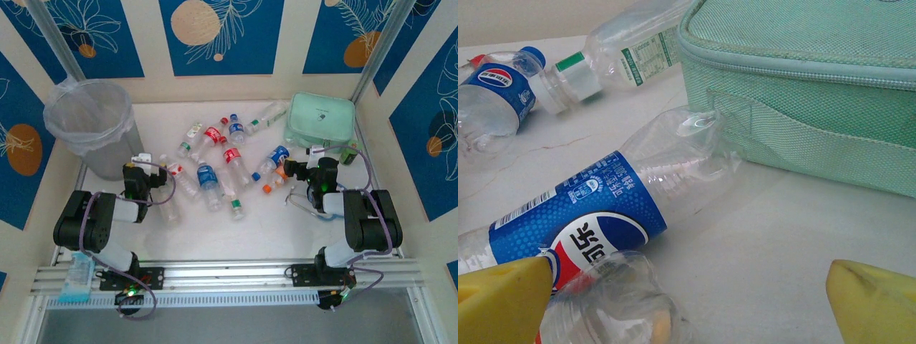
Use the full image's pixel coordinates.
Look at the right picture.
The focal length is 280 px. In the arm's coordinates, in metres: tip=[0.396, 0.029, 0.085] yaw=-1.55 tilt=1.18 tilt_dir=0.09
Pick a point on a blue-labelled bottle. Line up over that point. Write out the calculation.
Blue-labelled bottle: at (602, 208)
Spot straight below the gripper: (708, 323)
Error right in the image ≈ -0.047 m
Error up in the image ≈ 0.042 m
Image right, in the arm's axes = (cos(yaw), sin(yaw)) = (cos(-1.55), sin(-1.55)) = (0.021, -1.000)
Image up, in the arm's axes = (-sin(yaw), cos(yaw)) = (1.000, 0.021)
Move = error right · image right + error up · image up = -0.047 · (0.021, -1.000) + 0.042 · (1.000, 0.021) = (0.041, 0.048) m
New position = tip + move = (0.396, 0.029) + (0.041, 0.048) = (0.437, 0.077) m
Length of the move = √(0.041² + 0.048²) = 0.063 m
Lined up before moving (within 0.02 m)? 0.063 ≥ 0.02, so no
